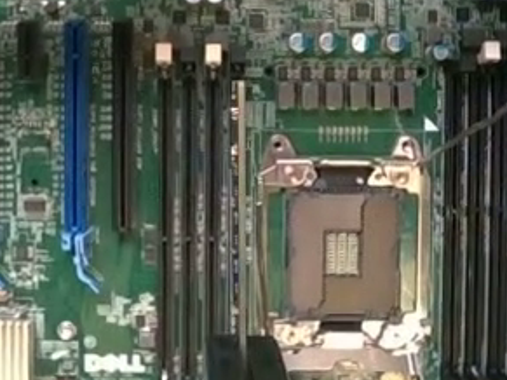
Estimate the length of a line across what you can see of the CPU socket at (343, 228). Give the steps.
True size: about 8.7 cm
Edge pixels: (343, 157), (343, 359)
Apparent size = 359 - 157 = 202 px
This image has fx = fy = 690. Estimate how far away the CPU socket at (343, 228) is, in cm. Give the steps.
Depth = focal length * true size / apparent size = 690 * 8.7 / 202 = 29.7 cm
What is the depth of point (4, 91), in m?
0.302
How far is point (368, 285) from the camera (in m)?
0.300
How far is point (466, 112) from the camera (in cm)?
29.9
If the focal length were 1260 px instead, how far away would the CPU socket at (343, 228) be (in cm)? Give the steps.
Depth = focal length * true size / apparent size = 1260 * 8.7 / 202 = 54.3 cm
